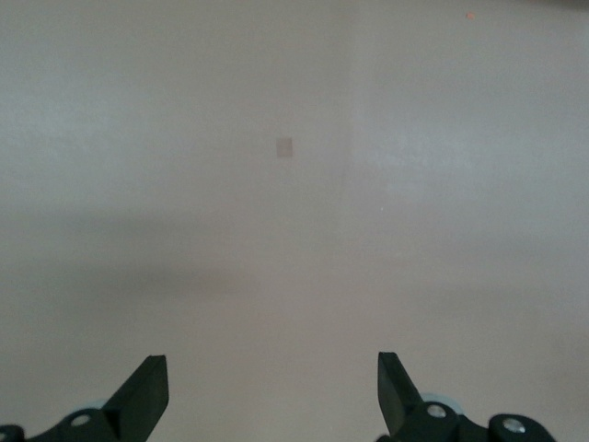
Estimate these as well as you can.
Determine whether the spot at (86, 145) is positioned at a distance of less than 1000 mm from the camera. Return a boolean.
Answer:
true
Quick one: depth of the spot at (59, 235) in millimeters?
Answer:
537 mm
Give the depth of the spot at (390, 202) relative to the camera. I need it in millimeters.
Answer:
557 mm
Judge whether the spot at (464, 197) lies more than 300 mm away from the camera. Return a boolean.
Answer:
true
